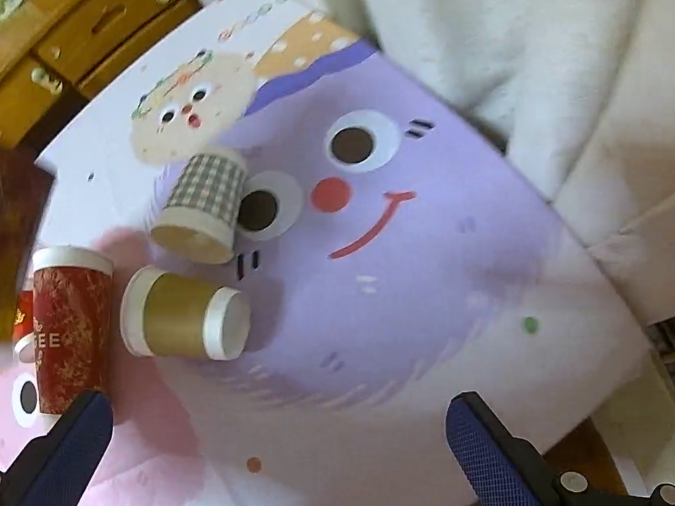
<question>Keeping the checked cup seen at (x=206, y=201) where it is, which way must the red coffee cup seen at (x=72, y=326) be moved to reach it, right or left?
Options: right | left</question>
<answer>right</answer>
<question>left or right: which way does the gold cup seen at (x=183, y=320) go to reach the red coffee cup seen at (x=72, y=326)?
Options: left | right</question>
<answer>left</answer>
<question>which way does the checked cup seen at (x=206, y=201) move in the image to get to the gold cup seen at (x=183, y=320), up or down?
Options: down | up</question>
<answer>down</answer>
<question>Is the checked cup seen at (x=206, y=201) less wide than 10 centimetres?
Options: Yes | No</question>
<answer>Yes</answer>
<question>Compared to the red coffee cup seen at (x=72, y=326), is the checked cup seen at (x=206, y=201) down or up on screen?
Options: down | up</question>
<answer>up</answer>
